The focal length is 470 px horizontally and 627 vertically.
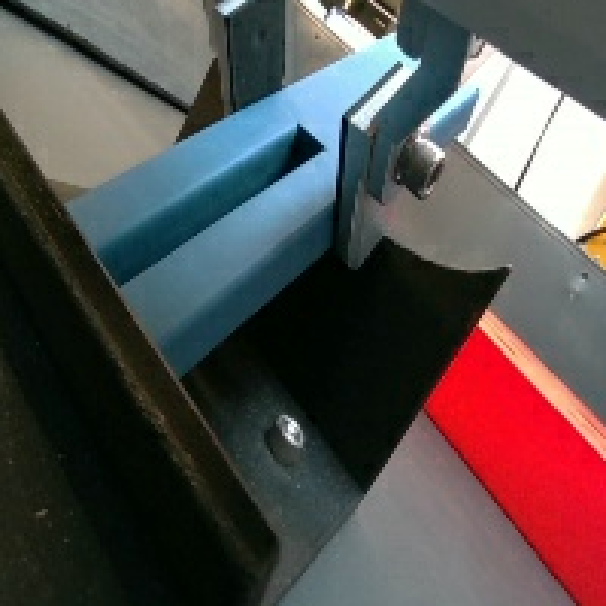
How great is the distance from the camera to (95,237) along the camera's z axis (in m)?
0.101

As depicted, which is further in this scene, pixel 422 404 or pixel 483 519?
pixel 483 519

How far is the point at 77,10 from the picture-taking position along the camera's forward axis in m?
0.305

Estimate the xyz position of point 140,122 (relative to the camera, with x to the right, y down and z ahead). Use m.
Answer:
(-0.105, -0.087, 0.296)

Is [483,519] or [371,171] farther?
[483,519]

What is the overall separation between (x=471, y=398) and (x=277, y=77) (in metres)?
0.190

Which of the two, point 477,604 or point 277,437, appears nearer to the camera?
point 277,437

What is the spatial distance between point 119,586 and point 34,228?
49 mm

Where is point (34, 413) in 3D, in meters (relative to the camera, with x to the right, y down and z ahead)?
(-0.055, 0.017, 0.096)

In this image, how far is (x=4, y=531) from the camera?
0.077m

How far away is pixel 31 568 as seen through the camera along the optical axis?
0.250 ft

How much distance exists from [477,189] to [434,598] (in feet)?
1.538

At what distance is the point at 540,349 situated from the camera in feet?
1.701

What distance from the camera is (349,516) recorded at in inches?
5.74

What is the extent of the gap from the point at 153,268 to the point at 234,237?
0.020m

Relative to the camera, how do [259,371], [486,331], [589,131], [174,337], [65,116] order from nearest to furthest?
1. [174,337]
2. [259,371]
3. [65,116]
4. [486,331]
5. [589,131]

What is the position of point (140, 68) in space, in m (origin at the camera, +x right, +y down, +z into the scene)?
(-0.127, -0.138, 0.358)

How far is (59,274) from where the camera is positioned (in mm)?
69

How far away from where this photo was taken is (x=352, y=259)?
0.427ft

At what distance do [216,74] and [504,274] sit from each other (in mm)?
115

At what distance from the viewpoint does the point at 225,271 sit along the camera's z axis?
105 millimetres

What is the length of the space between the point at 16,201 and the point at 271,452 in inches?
3.23

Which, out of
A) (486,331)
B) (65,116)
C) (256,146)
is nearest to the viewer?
(256,146)
